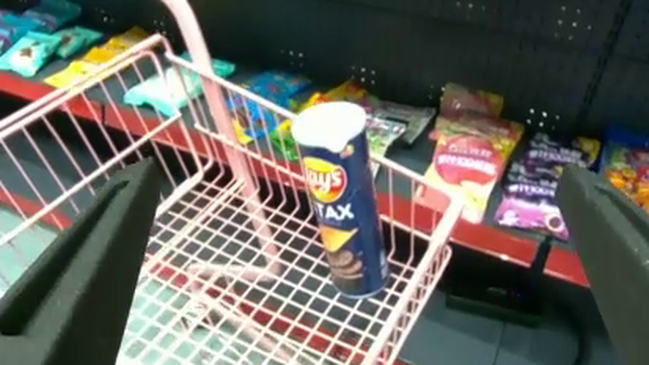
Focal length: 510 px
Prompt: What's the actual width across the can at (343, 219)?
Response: 0.058 m

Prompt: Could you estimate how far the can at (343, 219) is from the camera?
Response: 0.479 m

